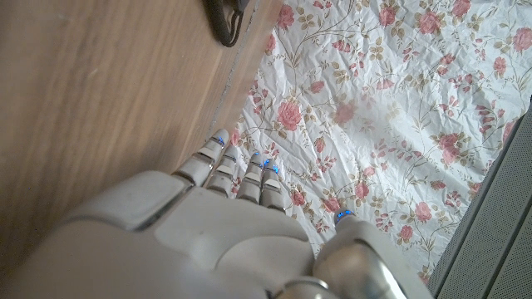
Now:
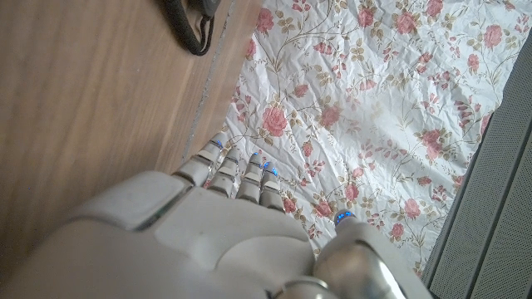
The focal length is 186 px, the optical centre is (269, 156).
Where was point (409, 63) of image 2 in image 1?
[429, 64]
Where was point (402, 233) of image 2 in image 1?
[411, 236]
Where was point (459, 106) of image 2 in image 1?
[480, 111]
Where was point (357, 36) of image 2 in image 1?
[377, 34]
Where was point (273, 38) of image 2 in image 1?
[293, 34]
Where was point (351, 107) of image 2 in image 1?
[366, 106]
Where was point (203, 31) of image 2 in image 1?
[233, 25]
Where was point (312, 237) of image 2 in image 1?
[319, 231]
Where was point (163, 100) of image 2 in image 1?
[196, 84]
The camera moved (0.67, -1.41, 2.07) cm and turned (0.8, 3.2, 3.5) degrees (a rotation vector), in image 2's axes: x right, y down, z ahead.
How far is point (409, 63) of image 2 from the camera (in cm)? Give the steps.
Same point in image 1: (429, 64)
Lens distortion: small, but non-square pixels can throw off triangulation
Depth by eye ≈ 56.4 cm
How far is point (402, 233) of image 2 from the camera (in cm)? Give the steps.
Same point in image 1: (411, 236)
Lens distortion: small, but non-square pixels can throw off triangulation
Depth by eye ≈ 63.4 cm
